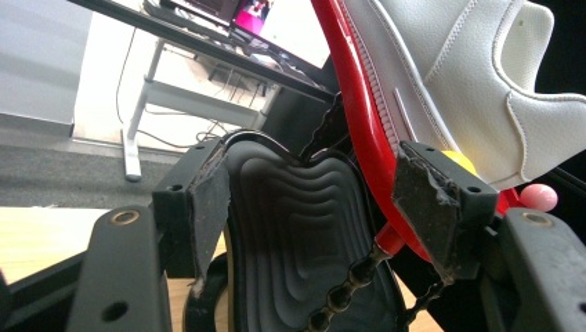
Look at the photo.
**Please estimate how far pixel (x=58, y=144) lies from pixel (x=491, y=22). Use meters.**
1.761

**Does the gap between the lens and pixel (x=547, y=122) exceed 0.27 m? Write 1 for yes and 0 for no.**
0

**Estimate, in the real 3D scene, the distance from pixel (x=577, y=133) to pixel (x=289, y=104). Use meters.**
1.891

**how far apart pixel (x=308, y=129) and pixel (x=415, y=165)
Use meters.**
1.925

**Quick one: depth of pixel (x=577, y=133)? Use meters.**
0.146

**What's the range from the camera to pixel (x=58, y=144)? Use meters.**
1.423

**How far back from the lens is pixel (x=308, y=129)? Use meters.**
2.004

